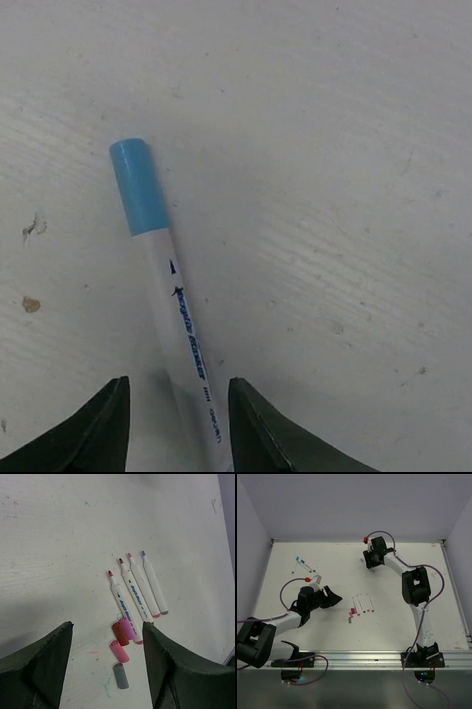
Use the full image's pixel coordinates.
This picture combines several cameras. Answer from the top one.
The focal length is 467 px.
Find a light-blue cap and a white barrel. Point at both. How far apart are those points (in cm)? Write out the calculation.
Light-blue cap: at (137, 183), depth ≈ 15.0 cm
White barrel: at (179, 319), depth ≈ 15.8 cm
Difference across the image ≈ 4.6 cm
Depth difference = 15.8 − 15.0 = 0.8 cm
Total distance = √(difference across the image² + depth difference²) = √(4.6² + 0.8²) = 4.7 cm
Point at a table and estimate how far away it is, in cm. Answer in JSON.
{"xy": [386, 177], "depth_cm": 15.3}
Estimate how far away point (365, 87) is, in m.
0.150
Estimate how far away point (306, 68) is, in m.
0.150
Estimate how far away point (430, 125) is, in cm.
15.0
